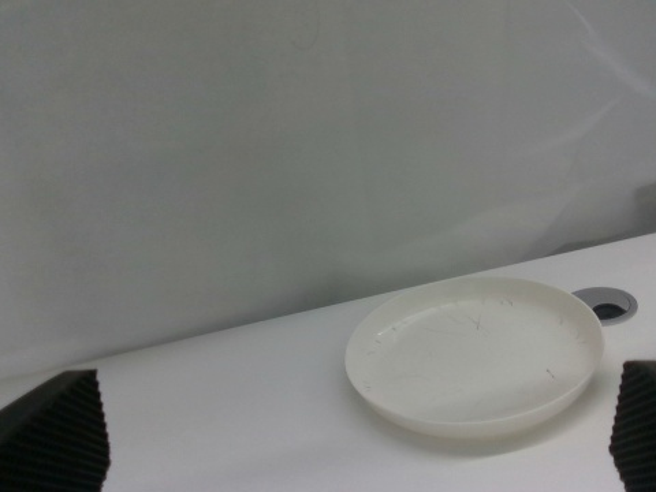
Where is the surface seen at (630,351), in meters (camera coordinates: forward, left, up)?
(0.424, -0.207, -0.072)

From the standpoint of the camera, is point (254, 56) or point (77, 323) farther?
point (77, 323)

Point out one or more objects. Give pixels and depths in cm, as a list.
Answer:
- white bowl (476, 351): 45.6 cm

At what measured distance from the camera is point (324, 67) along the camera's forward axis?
51.9 cm

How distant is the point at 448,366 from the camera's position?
17.57 inches

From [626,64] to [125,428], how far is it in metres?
0.531

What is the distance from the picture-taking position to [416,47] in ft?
1.716

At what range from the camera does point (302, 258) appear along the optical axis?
0.589 m

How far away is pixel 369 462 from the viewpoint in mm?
384

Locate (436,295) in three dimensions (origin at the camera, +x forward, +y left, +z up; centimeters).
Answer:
(53.0, -9.3, -4.3)

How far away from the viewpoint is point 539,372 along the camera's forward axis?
1.376ft

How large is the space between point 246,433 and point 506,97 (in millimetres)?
363

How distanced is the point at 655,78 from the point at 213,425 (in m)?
0.494

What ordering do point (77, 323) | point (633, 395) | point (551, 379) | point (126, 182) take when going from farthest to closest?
point (77, 323) > point (126, 182) > point (551, 379) > point (633, 395)

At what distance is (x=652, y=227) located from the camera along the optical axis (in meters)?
0.632

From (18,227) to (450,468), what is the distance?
1.353 feet

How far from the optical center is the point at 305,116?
1.751ft

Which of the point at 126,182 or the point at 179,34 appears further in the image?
the point at 126,182
